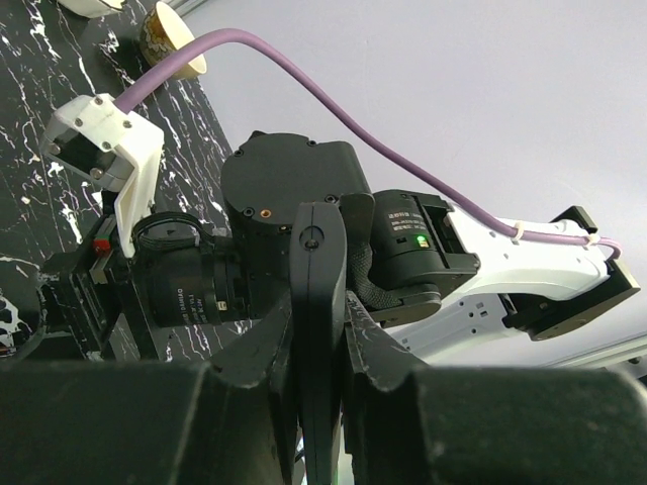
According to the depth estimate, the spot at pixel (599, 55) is 71cm from the camera.
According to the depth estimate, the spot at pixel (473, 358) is 84cm from the camera.
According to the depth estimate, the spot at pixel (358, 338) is 9cm from the camera.
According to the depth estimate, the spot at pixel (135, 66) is 58cm from the camera.
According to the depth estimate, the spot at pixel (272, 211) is 17cm from the camera.
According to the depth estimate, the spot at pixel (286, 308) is 12cm from the camera.
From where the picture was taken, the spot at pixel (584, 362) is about 79cm away.
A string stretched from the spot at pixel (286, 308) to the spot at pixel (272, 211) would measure 6cm.
